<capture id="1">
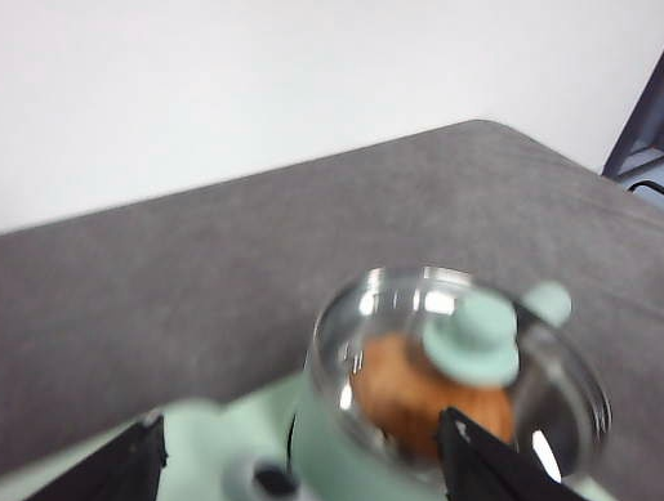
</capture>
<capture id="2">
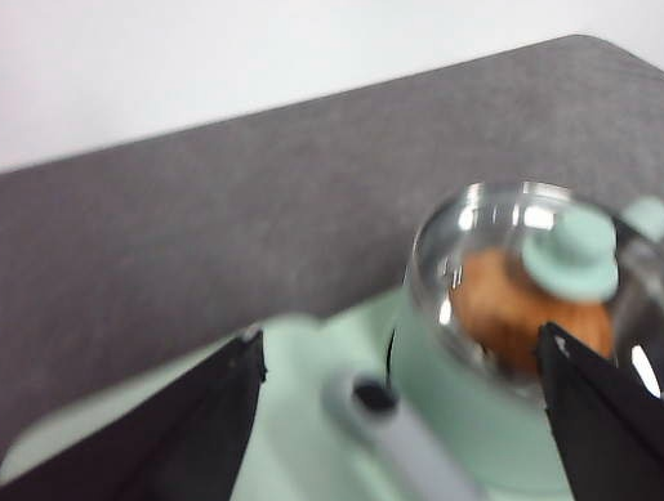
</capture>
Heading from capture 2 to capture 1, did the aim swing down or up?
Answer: up
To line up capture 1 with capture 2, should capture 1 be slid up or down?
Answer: up
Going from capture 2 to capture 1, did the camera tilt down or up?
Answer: up
